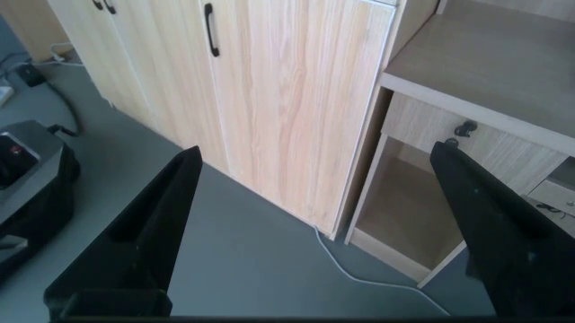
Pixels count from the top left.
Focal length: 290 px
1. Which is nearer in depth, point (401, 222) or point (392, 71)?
point (392, 71)
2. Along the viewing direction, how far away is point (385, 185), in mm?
1024 mm
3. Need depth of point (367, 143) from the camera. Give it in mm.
675 mm
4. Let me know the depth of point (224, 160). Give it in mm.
1027 mm
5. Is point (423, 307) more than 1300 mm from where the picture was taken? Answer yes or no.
no
